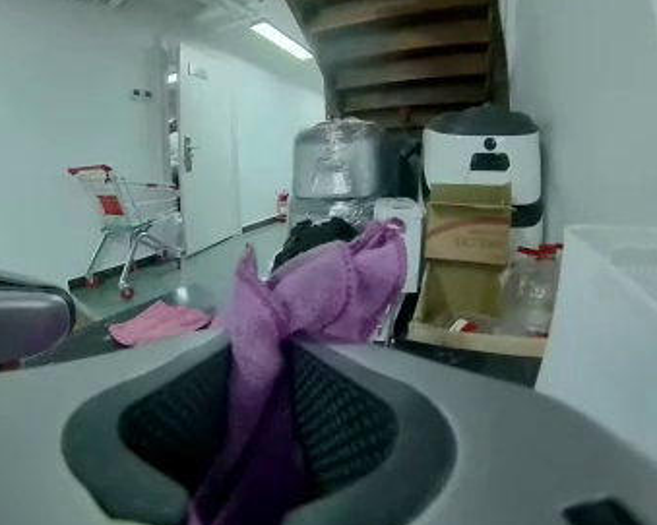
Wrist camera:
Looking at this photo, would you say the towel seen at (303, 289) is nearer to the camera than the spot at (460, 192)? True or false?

True.

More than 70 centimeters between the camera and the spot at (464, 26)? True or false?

True.

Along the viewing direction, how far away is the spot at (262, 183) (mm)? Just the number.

3597

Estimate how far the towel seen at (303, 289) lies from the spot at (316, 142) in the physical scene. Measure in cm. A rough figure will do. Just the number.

151

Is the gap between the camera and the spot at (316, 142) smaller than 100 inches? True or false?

True.

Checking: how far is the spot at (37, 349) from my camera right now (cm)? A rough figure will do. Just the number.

8

